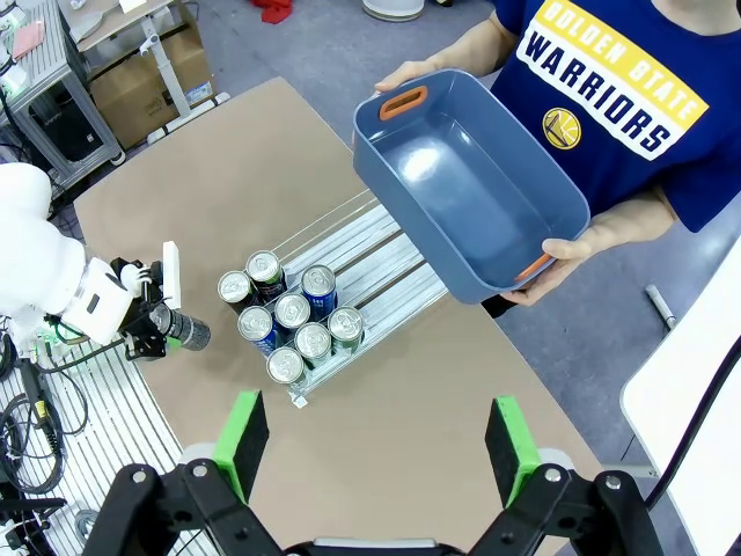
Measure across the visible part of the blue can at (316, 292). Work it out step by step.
Real span ≈ 4.6 cm
Edge pixels: (303, 294), (334, 291)
Span in the image = √((334 − 303)² + (294 − 291)²) = 31 px
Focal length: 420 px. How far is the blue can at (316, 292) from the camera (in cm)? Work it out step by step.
Distance from the camera = focal length × real span ÷ span in the image = 420 × 4.6 ÷ 31 = 62.3 cm
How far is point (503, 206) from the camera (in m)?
0.562
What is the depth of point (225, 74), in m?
2.017
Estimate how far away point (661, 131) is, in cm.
41.7
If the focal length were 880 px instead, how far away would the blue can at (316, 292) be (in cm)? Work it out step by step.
Distance from the camera = focal length × real span ÷ span in the image = 880 × 4.6 ÷ 31 = 130.6 cm
